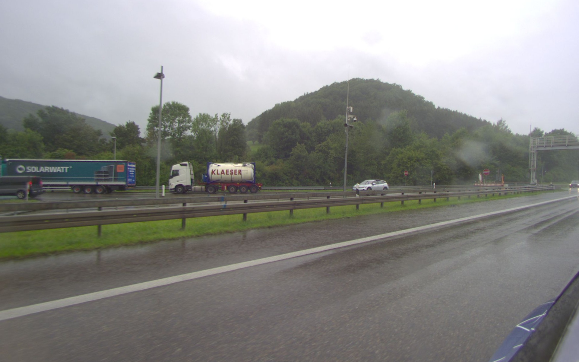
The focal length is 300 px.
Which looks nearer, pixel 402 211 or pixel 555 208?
pixel 402 211

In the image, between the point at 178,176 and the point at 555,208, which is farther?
the point at 178,176

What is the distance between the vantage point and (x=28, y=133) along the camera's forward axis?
63.5 metres

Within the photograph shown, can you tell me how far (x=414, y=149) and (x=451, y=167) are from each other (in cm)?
729

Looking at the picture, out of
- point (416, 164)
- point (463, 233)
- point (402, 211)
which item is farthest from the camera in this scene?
point (416, 164)

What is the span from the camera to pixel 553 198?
2403cm

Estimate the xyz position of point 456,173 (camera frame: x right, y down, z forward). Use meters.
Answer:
(32.47, -0.75, 56.96)

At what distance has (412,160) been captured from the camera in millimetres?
54333

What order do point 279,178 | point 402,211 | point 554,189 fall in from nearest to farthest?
point 402,211, point 554,189, point 279,178

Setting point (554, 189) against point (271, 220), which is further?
point (554, 189)

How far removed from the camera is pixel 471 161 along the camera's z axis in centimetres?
5619

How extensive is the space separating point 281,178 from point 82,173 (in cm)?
4557

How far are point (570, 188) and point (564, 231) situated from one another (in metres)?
56.3

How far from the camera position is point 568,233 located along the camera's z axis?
8.47 meters

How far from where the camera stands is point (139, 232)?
7.61 meters

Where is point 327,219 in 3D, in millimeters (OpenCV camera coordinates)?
(1514, 1458, 10833)

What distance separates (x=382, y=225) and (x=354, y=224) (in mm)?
888

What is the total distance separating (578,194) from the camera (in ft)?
103

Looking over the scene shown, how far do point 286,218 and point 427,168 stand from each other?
50.0m

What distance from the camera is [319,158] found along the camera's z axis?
79826 mm

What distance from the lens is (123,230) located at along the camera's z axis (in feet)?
28.5

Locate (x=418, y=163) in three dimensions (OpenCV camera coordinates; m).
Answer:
(23.75, -2.45, 53.52)

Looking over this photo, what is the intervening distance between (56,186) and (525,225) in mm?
43515
